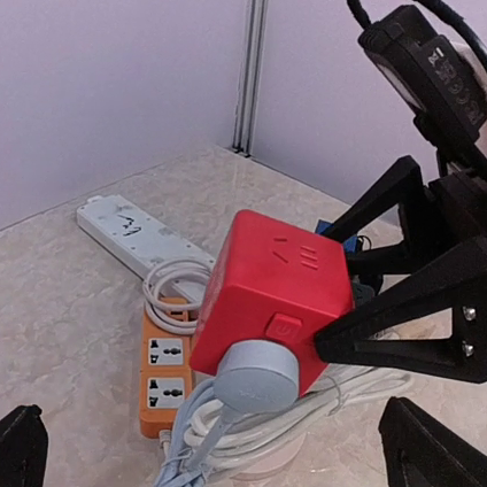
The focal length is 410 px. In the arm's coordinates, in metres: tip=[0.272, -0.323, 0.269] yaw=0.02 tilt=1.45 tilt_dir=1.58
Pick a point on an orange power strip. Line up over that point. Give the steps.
Orange power strip: pixel (165, 376)
Spot straight below the gripper: below the image
Offset right in the image ~ -0.024 m
Offset up in the image ~ 0.180 m
Image right, in the arm's axes = (cos(yaw), sin(yaw)) = (cos(0.02), sin(0.02)) = (1.000, 0.020)
Image up, in the arm's axes = (-sin(yaw), cos(yaw)) = (-0.020, 1.000)
Move = offset right * image right + offset up * image up = -0.024 * (1.000, 0.020) + 0.180 * (-0.020, 1.000) = (-0.028, 0.180) m
Target = tip + move = (0.272, -0.323) + (-0.028, 0.180) = (0.244, -0.143) m
Distance to move = sqrt((-0.028)**2 + 0.180**2) = 0.182 m
Lined up before moving (within 0.02 m)? 0.182 >= 0.02, so no
